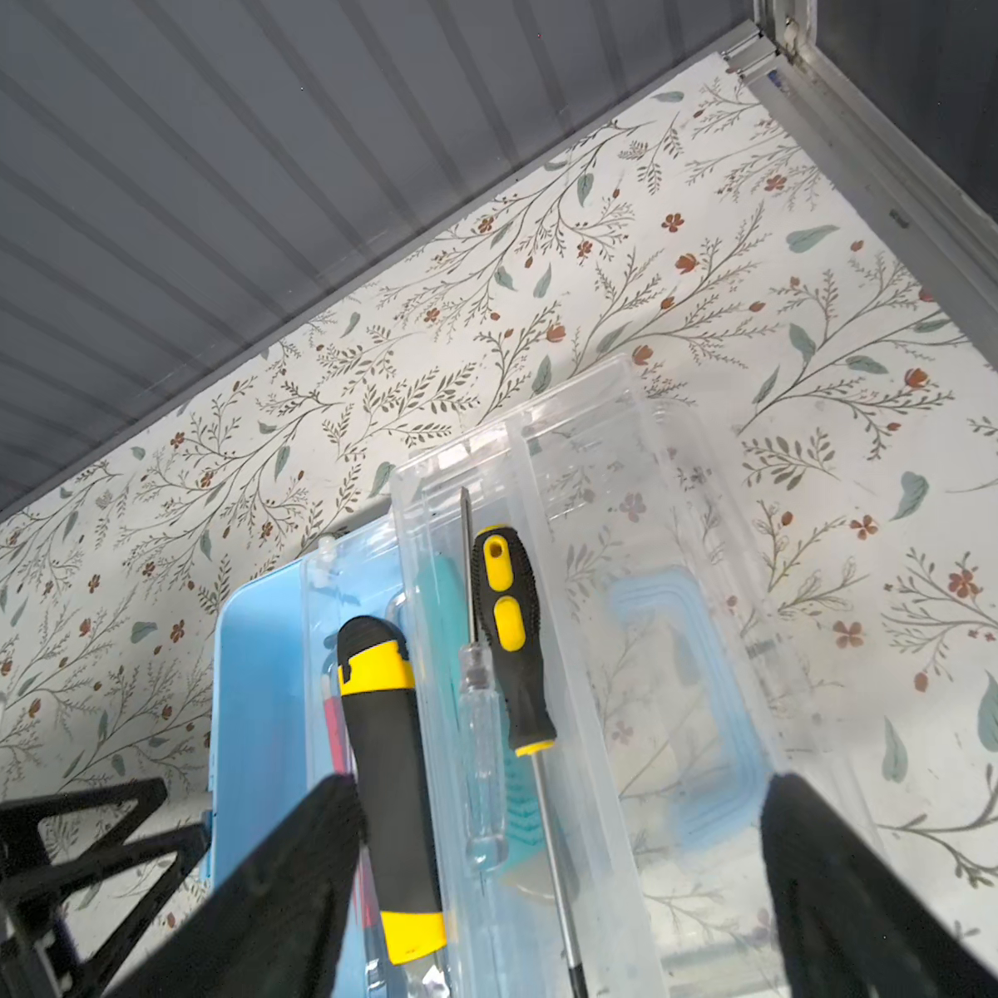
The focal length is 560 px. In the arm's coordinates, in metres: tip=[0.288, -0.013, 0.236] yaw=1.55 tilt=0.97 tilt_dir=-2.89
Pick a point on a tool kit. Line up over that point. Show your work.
Tool kit: at (521, 653)
Where the gripper would land: (721, 782)
Gap right in the picture ~ -0.062 m
Gap up in the picture ~ 0.048 m
Picture right, in the arm's axes = (cos(yaw), sin(yaw)) = (cos(1.55), sin(1.55)) = (0.021, 1.000)
Picture up, in the arm's axes = (-sin(yaw), cos(yaw)) = (-1.000, 0.021)
Move = gap right * picture right + gap up * picture up = -0.062 * (0.021, 1.000) + 0.048 * (-1.000, 0.021) = (-0.049, -0.061) m
Goal = tip + move = (0.288, -0.013) + (-0.049, -0.061) = (0.239, -0.074) m
Length of the move = sqrt((-0.049)**2 + (-0.061)**2) = 0.078 m
Lined up already (within 0.02 m)? 0.078 >= 0.02, so no
